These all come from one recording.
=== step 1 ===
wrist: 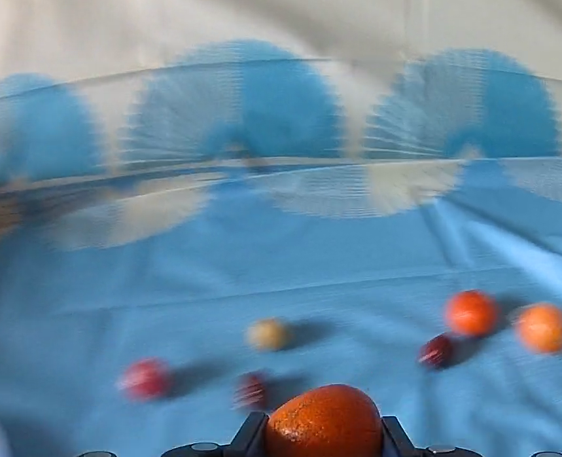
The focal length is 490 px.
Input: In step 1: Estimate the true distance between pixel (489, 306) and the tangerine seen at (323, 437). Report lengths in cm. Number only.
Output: 27.6
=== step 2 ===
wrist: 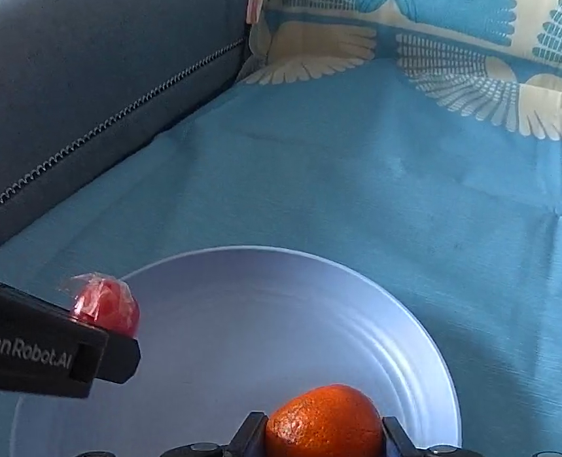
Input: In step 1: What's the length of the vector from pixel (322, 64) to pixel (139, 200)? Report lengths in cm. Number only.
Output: 27.8
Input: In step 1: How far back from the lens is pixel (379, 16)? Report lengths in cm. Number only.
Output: 54.8
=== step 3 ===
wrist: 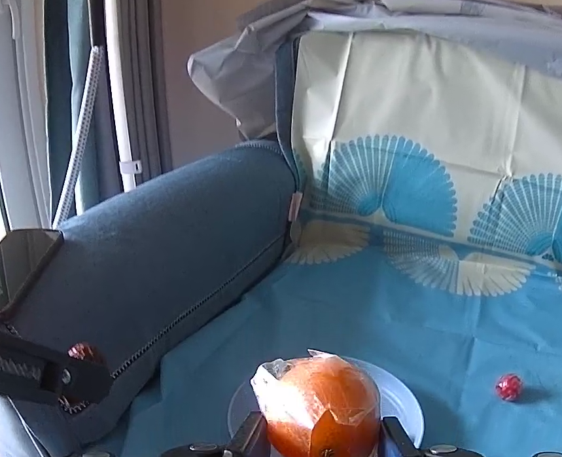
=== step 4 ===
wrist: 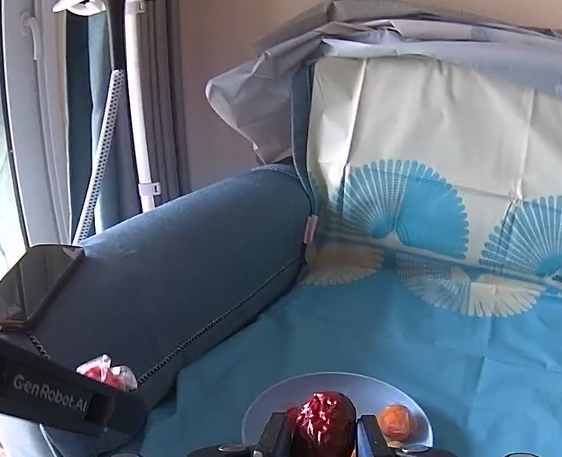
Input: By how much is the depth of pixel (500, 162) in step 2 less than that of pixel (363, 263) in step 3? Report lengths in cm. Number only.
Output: 46.2
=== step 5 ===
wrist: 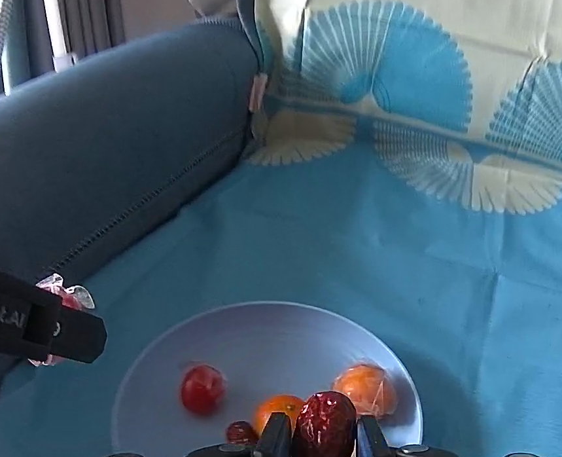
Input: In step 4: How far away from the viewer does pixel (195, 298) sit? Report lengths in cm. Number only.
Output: 63.1
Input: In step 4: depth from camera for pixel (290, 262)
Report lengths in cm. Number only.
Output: 86.1
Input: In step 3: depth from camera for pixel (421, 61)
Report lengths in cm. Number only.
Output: 79.4
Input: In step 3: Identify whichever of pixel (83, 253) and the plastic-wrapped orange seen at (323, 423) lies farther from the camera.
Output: pixel (83, 253)
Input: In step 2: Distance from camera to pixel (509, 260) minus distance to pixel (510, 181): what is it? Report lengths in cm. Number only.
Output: -6.2
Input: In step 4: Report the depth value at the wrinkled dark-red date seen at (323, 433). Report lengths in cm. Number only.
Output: 11.7
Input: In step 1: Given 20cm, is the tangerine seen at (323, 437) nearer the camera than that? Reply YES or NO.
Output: YES
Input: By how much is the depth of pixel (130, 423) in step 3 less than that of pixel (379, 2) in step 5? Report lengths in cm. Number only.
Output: 12.9
